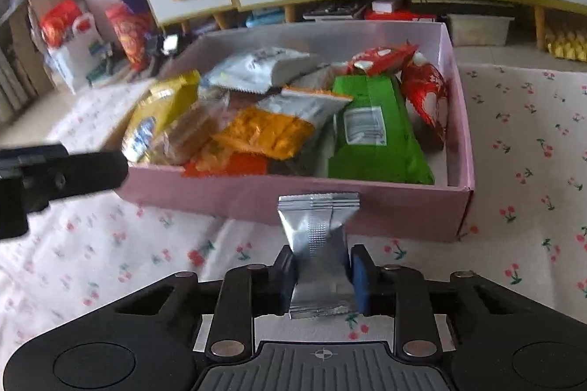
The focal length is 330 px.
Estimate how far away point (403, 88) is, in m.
0.205
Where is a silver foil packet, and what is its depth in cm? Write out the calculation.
Position in the image: (319, 235)
Endpoints: (318, 193), (326, 315)
Apparent size = sqrt((326 - 318)^2 + (315 - 193)^2) = 122 px
Actual size ≈ 5.1 cm
Distance from the camera = focal length * actual size / apparent size = 330 * 5.1 / 122 = 13.8 cm
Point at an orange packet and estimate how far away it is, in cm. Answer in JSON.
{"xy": [262, 132], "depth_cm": 16.4}
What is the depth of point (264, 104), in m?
0.183
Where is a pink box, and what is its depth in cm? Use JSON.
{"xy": [254, 197], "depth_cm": 17.7}
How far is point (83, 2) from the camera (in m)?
1.320
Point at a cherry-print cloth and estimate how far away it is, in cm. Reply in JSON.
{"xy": [564, 178], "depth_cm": 18.1}
